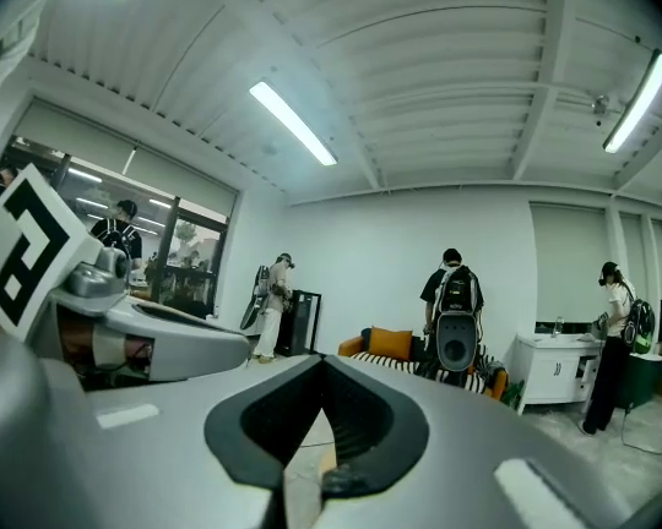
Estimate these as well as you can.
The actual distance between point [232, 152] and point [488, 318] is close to 3.99 m.
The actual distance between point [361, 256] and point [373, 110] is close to 1.84 m.
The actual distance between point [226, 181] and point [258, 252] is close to 1.25 m.
